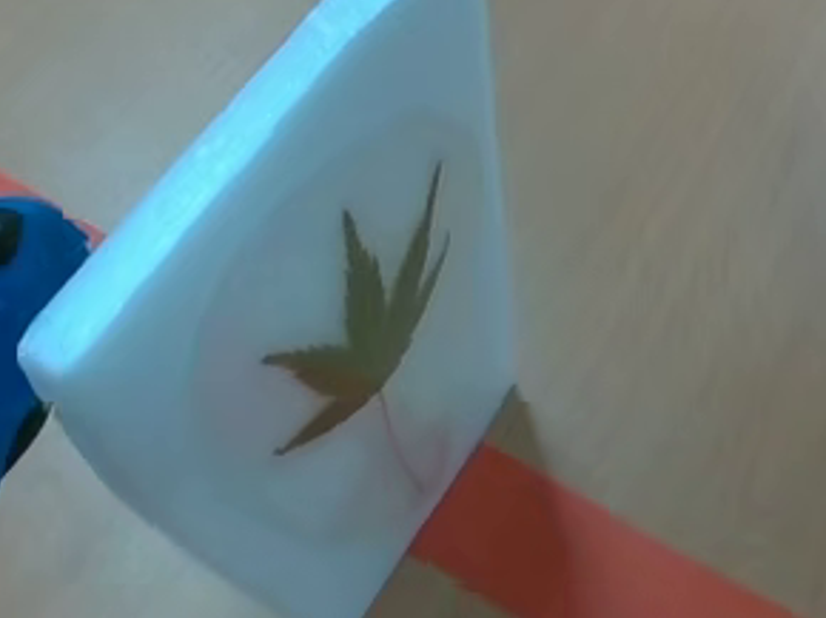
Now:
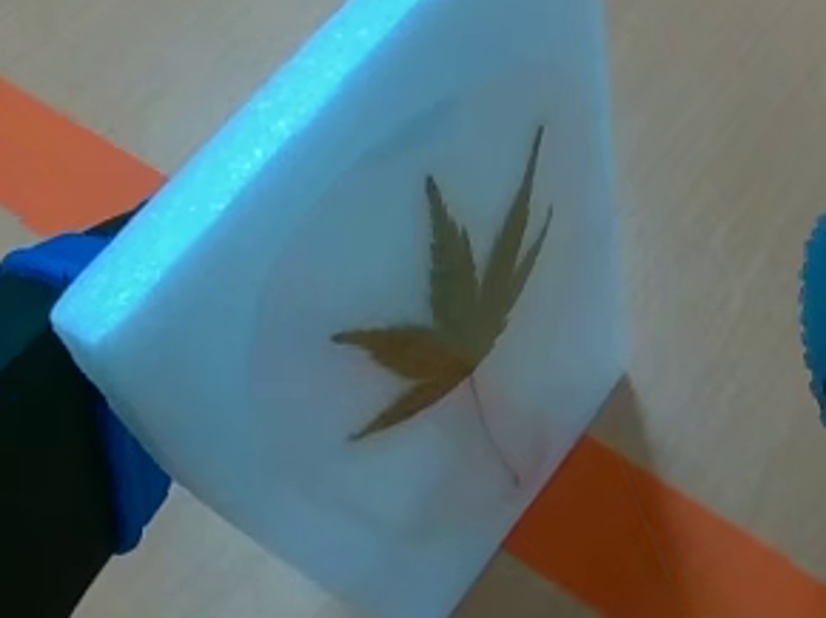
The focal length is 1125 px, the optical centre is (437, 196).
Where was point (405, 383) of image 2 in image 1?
[324, 399]
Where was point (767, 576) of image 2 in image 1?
[654, 565]
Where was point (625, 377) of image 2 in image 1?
[514, 388]
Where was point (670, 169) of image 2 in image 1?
[550, 191]
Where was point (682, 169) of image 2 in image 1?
[561, 191]
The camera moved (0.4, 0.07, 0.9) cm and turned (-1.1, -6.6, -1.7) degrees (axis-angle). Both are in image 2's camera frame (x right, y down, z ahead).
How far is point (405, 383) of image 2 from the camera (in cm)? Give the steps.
In image 1: (324, 399)
Lens distortion: small
Corrected for the turn = (324, 399) rotated by (1.1, 6.6, 1.7) degrees = (449, 374)
Parallax in x = 449 - 405 = 44 px
Pixels from centre = 449 - 437 = 12 px
Depth = (focal length * move right - pixels from centre * move ahead) / parallax = (1125 * 0.4 - 12 * 0.9) / 44 = (450 - 10.8) / 44 = 439.2 / 44 = 10.0 cm
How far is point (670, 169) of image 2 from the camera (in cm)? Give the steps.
In image 1: (550, 191)
Lens distortion: small
Corrected for the turn = (550, 191) rotated by (1.1, 6.6, 1.7) degrees = (683, 174)
Parallax in x = 683 - 670 = 13 px
Pixels from centre = 683 - 437 = 246 px
Depth = (focal length * move right - pixels from centre * move ahead) / parallax = (1125 * 0.4 - 246 * 0.9) / 13 = (450 - 221.4) / 13 = 228.6 / 13 = 17.6 cm
